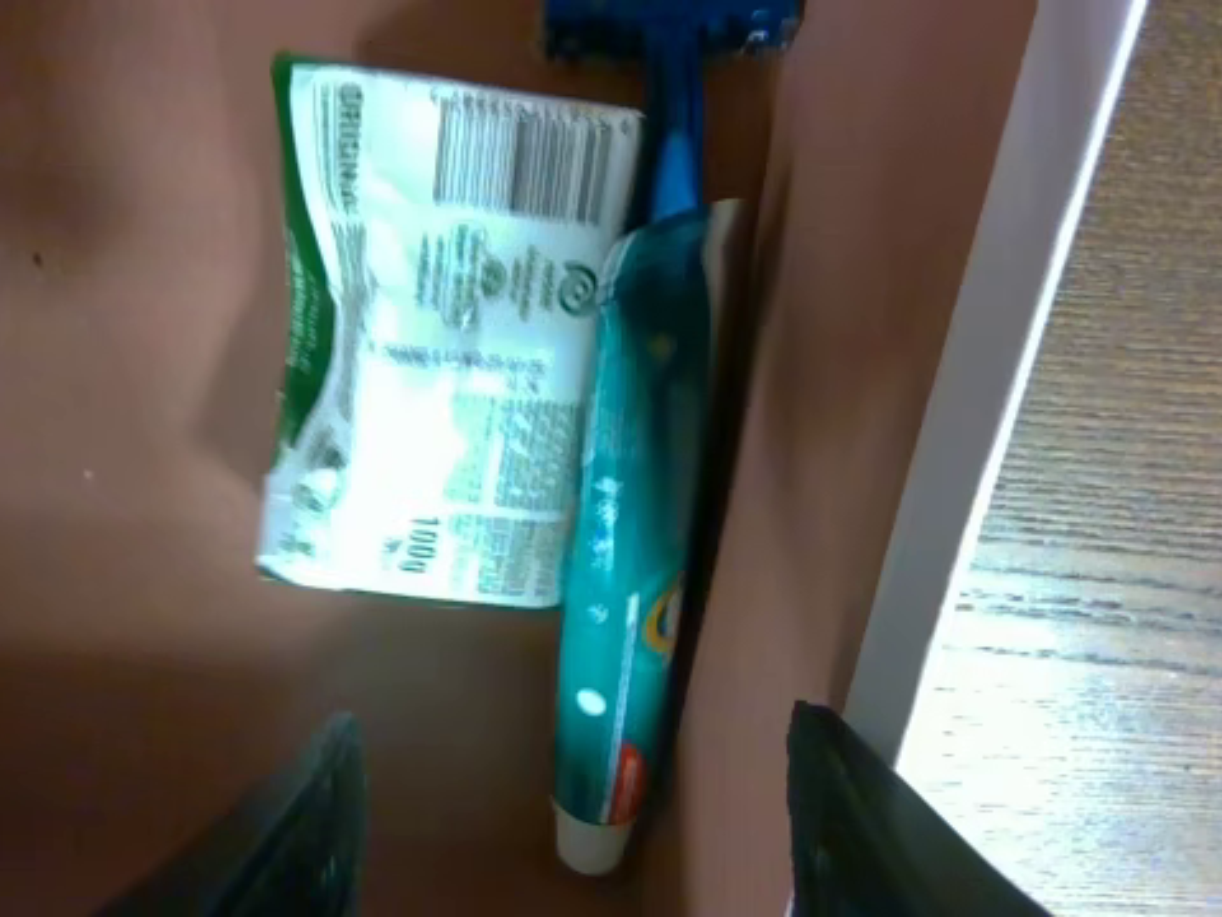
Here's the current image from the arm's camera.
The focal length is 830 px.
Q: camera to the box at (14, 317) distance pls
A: Approx. 15.6 cm
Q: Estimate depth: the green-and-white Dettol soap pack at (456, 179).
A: Approx. 12.2 cm
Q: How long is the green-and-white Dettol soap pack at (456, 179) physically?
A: Approx. 8.1 cm
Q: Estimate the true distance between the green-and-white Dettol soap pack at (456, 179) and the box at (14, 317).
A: Approx. 9.5 cm
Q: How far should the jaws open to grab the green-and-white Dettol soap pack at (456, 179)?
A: Approx. 4.8 cm
